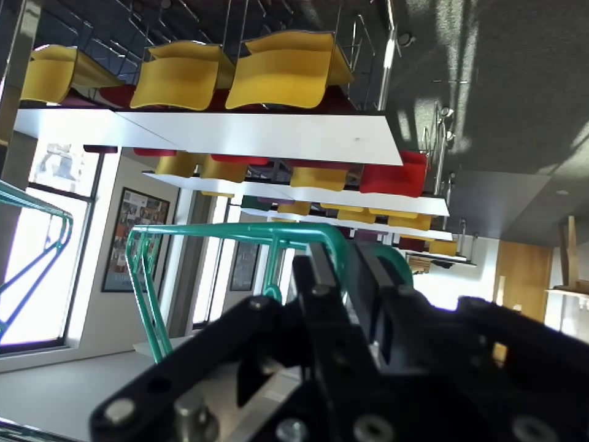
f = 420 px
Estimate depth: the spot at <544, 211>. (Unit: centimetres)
646.5 cm.
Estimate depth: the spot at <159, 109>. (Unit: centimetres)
223.7 cm.
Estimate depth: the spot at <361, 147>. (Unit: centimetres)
227.2 cm.
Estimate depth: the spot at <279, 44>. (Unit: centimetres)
186.8 cm.
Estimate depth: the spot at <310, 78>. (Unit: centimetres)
177.3 cm.
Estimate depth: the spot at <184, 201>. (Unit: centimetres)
619.1 cm.
